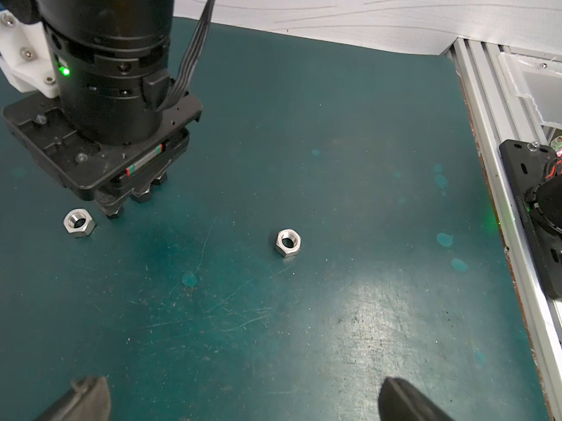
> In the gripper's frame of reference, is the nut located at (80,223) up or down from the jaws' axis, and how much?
Down 36 millimeters.
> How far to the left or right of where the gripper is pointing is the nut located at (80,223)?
Left 162 millimeters.
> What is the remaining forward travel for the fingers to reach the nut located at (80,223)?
About 198 millimeters.
